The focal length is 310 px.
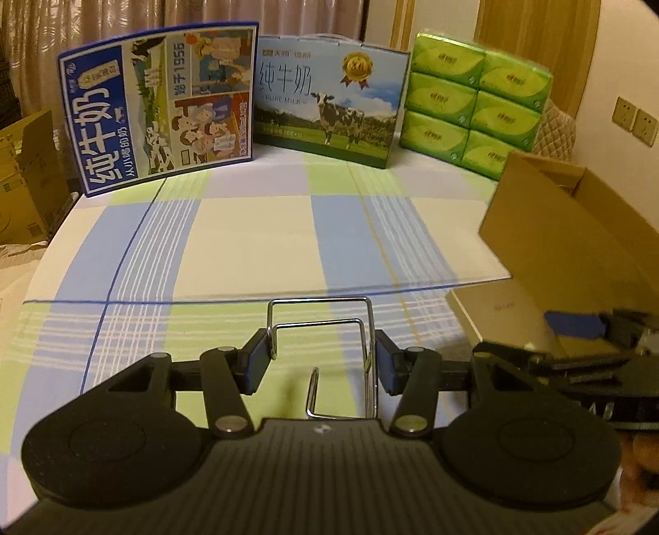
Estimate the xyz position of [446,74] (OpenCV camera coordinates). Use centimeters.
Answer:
(22.3, -33.3, 44.2)

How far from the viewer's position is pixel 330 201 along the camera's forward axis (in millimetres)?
396

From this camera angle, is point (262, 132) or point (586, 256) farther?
point (262, 132)

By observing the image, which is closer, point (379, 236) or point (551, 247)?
point (551, 247)

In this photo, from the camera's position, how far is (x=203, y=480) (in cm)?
4.2

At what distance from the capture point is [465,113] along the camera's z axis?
0.470m

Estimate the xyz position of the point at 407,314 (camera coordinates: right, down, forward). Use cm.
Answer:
(7.8, 4.9, 27.2)

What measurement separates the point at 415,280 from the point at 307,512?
287 millimetres

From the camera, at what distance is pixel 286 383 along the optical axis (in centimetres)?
21.2

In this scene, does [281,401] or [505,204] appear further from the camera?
[505,204]

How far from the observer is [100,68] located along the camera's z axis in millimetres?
250

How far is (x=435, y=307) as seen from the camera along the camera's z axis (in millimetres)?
281

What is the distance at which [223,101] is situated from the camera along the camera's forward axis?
1.234ft

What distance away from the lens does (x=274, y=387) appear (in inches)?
8.19

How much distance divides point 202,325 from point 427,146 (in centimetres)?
51.4

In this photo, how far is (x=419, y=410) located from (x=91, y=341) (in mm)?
269

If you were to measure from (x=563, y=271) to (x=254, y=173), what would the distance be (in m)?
0.421

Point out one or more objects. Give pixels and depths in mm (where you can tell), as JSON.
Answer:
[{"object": "bent silver wire rack", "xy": [325, 322]}, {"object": "open brown cardboard box", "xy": [577, 231], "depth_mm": 219}, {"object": "checked cloth", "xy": [255, 247], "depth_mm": 318}]
